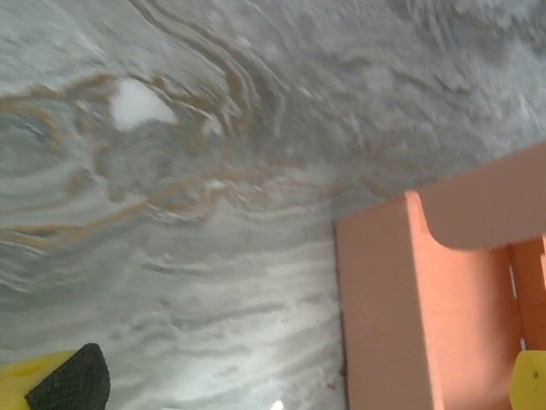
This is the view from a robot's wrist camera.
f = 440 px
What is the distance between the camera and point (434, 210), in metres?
0.151 m
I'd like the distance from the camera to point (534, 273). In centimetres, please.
23.3 cm
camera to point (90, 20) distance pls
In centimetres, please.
14.8 cm
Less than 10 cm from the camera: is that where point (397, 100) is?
No
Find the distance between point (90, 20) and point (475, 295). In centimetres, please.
22.3 cm
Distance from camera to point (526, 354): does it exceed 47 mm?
Yes
